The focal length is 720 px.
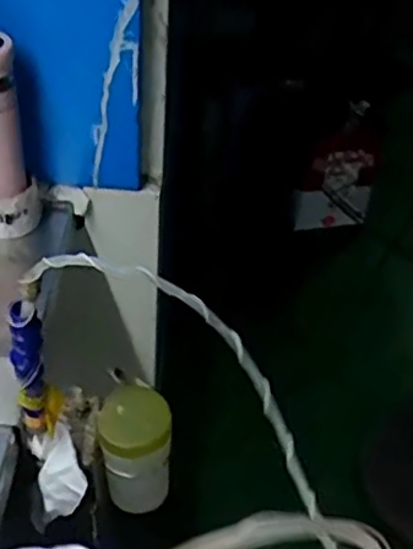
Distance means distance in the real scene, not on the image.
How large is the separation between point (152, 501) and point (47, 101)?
50.0cm

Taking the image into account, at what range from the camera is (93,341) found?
1142 millimetres

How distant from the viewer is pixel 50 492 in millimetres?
707

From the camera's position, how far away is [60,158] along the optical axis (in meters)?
0.952

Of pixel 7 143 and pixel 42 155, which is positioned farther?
pixel 42 155

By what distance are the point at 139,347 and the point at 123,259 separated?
0.198 m

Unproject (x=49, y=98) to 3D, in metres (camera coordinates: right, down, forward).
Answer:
(-0.193, -0.216, 0.911)

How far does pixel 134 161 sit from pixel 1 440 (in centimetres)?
42.5

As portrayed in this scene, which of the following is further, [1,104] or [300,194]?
[300,194]

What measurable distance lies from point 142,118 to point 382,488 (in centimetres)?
90.5

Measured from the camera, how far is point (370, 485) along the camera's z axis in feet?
4.678

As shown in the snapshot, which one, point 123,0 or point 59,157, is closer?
point 123,0

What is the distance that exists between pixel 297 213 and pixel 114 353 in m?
1.385

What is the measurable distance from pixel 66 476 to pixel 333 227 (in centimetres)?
181.9

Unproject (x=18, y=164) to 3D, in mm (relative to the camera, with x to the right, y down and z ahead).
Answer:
(-224, -131, 880)

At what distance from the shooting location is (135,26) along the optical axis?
2.756 feet

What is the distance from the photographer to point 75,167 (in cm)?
95.7

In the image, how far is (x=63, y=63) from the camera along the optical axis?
0.881m

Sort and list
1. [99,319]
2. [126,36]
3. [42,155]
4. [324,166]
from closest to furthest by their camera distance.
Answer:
[126,36]
[42,155]
[99,319]
[324,166]

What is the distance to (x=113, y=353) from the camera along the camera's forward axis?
3.798 feet

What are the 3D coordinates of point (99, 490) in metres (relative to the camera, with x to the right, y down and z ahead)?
(-0.111, 0.226, 0.751)

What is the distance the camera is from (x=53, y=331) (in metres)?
1.121

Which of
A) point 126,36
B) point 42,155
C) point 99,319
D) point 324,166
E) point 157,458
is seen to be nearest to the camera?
point 157,458
